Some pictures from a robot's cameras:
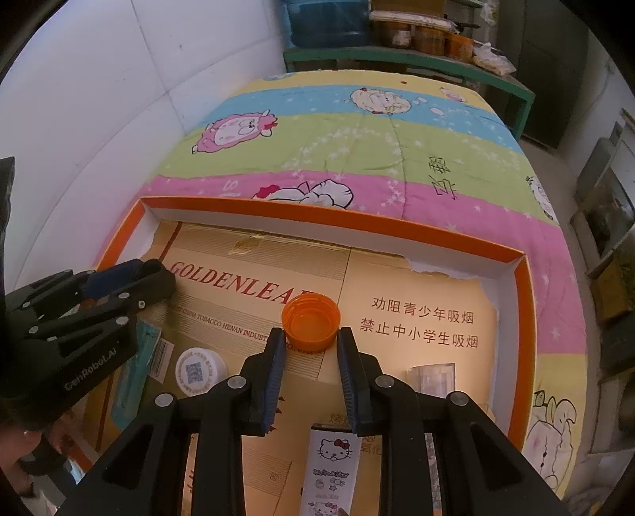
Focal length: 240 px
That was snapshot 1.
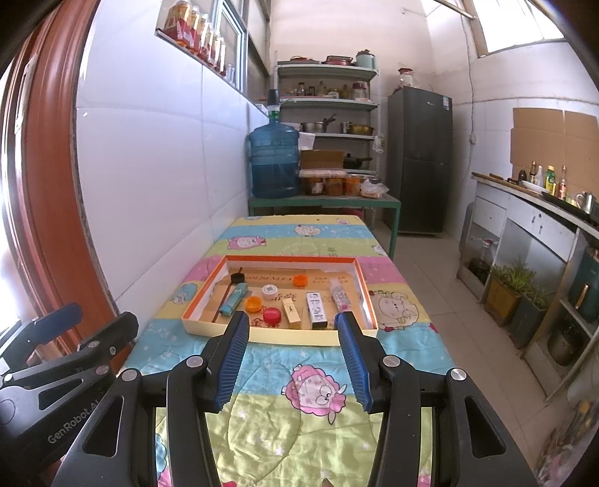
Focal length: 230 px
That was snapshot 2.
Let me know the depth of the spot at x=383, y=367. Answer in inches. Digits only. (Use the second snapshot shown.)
2.9
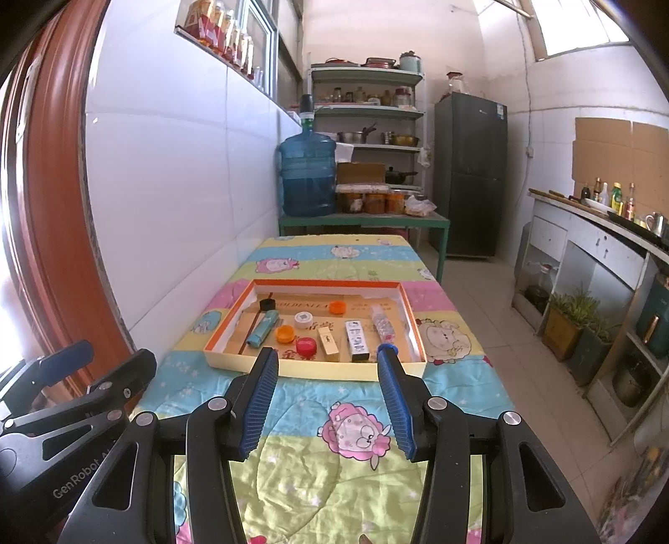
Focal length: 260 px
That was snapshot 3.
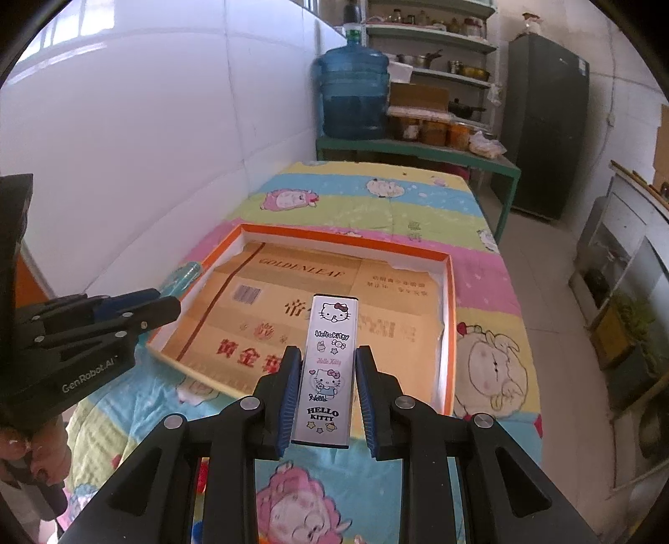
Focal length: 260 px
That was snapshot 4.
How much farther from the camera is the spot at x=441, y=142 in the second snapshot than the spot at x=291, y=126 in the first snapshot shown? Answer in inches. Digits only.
56.0
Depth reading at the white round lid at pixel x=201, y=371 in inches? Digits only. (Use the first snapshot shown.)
4.4
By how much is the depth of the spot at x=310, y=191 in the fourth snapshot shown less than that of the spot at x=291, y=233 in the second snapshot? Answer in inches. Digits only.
8.5
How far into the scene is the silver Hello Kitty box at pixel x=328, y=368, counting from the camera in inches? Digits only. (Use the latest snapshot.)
4.6
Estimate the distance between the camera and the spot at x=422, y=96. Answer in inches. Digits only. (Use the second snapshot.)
58.7
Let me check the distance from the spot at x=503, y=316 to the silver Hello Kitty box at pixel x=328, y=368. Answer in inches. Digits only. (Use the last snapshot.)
10.1
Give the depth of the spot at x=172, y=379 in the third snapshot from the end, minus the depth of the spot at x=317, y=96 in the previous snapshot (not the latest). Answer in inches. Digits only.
-75.0
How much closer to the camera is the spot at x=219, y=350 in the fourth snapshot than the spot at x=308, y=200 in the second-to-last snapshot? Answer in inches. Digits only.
35.9
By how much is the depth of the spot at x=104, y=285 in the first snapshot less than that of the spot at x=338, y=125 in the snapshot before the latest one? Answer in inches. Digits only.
76.8
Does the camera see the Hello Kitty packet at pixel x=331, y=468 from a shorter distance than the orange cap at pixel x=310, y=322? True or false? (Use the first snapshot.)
true
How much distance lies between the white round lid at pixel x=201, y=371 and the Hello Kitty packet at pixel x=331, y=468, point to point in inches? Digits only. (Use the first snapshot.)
3.3
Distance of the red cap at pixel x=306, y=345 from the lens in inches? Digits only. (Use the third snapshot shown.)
14.4
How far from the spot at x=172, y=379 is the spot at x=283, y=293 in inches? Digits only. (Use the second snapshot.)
14.5
